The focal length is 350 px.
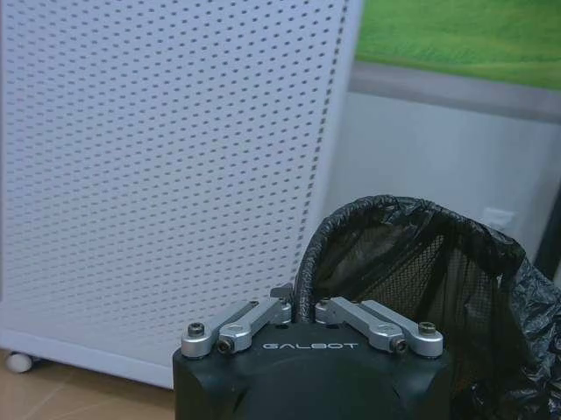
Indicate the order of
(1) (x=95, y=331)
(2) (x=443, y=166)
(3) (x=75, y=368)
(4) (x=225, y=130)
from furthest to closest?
(2) (x=443, y=166), (3) (x=75, y=368), (1) (x=95, y=331), (4) (x=225, y=130)

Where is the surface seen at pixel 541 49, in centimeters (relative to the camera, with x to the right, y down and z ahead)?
(67.9, -43.7, 89.9)

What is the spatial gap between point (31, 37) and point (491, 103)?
1043 mm

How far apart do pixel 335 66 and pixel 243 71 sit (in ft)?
0.432

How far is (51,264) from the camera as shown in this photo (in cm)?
60.0

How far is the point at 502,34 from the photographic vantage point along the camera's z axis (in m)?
0.902

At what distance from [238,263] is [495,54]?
0.891m

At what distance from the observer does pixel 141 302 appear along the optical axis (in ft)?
1.946

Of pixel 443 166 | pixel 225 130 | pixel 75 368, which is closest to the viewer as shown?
pixel 225 130

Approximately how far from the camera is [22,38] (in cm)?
52.3

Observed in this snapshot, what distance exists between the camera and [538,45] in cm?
89.8

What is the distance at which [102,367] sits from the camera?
0.629m

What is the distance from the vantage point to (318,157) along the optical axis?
513 millimetres

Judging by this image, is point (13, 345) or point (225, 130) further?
point (13, 345)

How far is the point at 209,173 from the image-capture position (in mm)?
533

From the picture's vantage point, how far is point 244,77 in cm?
49.9

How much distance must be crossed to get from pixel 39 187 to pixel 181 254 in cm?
26.6

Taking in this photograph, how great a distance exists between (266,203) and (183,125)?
173 millimetres

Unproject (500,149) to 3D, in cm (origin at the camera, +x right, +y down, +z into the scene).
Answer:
(60.9, -18.7, 95.9)

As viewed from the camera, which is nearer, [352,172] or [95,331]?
[95,331]

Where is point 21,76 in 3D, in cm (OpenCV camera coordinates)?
(-40.8, -21.9, 53.6)

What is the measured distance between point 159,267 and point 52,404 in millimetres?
325

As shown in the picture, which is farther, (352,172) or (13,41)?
(352,172)
